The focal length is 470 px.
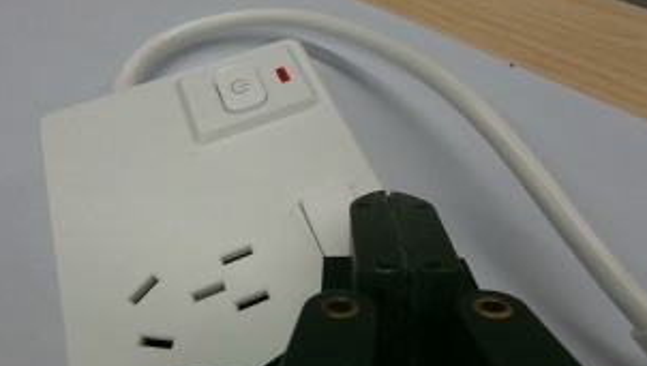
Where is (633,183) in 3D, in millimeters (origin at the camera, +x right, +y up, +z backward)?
(102, 0, -148)

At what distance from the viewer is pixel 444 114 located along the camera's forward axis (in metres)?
0.169

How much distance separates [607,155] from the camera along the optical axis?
0.154 meters

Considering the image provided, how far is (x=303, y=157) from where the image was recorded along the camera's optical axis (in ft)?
0.427

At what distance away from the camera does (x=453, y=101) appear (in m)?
0.131

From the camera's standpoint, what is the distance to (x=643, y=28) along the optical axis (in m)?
0.219

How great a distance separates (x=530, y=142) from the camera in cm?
15.9

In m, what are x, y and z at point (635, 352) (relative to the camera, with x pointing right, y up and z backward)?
(0.084, -0.046, -0.119)

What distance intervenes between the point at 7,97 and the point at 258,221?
0.133 metres

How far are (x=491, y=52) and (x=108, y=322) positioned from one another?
0.191 meters

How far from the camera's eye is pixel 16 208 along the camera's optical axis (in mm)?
158

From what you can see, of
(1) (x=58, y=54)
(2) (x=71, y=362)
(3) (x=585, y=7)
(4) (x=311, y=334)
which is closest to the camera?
(4) (x=311, y=334)

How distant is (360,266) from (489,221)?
8.0cm

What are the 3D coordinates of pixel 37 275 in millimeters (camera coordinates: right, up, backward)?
(-87, -28, -144)

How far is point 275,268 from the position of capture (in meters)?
0.112

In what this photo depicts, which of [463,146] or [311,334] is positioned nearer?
[311,334]

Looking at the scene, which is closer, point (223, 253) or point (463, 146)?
point (223, 253)

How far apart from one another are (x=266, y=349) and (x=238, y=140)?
6.1cm

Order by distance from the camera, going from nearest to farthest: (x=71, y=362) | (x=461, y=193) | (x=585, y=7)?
1. (x=71, y=362)
2. (x=461, y=193)
3. (x=585, y=7)

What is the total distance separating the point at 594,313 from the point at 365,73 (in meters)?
0.114

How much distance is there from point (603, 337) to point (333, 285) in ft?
0.280

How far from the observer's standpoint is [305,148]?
13.2cm

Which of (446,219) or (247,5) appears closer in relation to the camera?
(446,219)
